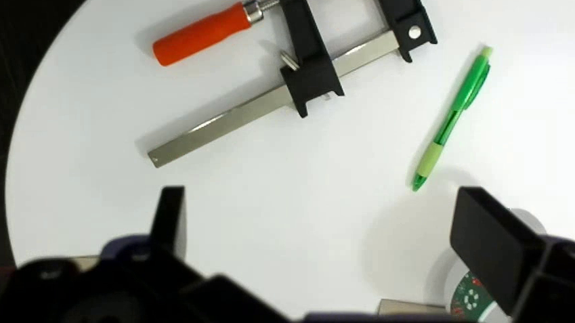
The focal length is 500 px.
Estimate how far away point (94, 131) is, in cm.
43.8
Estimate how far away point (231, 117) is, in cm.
42.1
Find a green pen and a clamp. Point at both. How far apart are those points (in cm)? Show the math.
Green pen: at (475, 78), depth ≈ 40.5 cm
Clamp: at (408, 34), depth ≈ 38.6 cm
Gap in the image plane ≈ 6.9 cm
Depth gap = 40.5 − 38.6 = 1.9 cm
Total distance = √(gap in the image plane² + depth gap²) = √(6.9² + 1.9²) = 7.2 cm
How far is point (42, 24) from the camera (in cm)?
112.5
